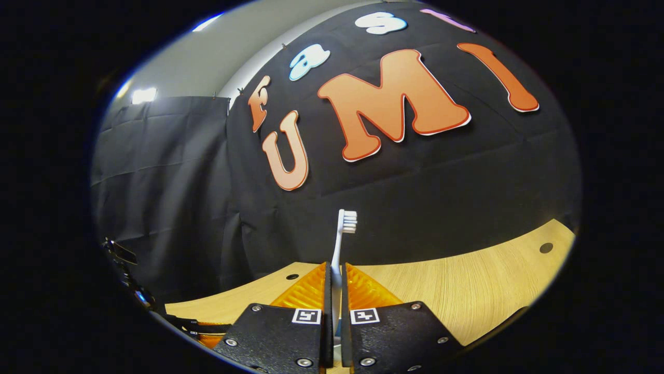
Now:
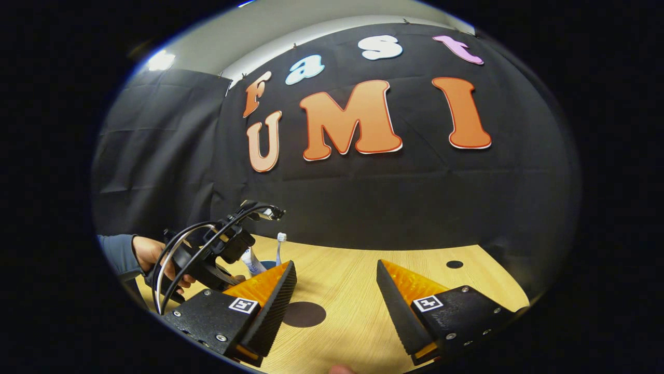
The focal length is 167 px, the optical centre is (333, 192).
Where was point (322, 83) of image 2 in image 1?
[336, 67]
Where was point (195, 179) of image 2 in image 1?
[217, 212]
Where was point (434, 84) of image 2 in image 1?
[461, 49]
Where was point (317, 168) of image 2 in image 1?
[366, 169]
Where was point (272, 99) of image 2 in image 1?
[280, 103]
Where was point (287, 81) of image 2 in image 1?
[291, 77]
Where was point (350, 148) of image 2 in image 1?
[406, 132]
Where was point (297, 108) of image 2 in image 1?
[316, 100]
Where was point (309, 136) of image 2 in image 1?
[344, 129]
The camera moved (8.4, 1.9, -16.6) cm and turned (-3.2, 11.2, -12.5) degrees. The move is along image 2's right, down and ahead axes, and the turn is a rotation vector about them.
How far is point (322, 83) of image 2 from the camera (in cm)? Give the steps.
In image 1: (336, 67)
Lens distortion: too large to triangulate
Depth by eye: about 54.7 cm
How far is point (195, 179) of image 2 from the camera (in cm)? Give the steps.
In image 1: (217, 212)
Lens distortion: too large to triangulate
Depth by eye: about 82.5 cm
